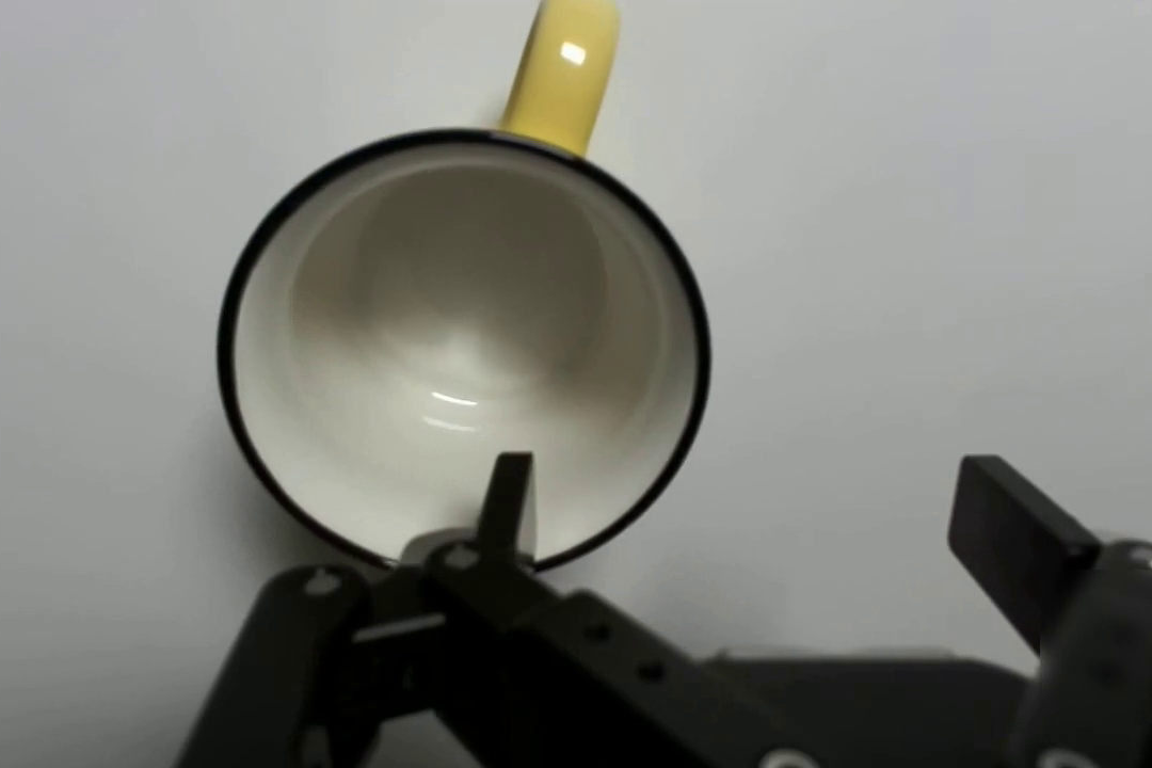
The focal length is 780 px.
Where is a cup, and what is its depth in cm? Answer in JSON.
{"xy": [463, 318], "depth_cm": 23.4}
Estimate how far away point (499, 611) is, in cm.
10.0
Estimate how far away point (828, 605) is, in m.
0.296
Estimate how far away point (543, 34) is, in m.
0.148
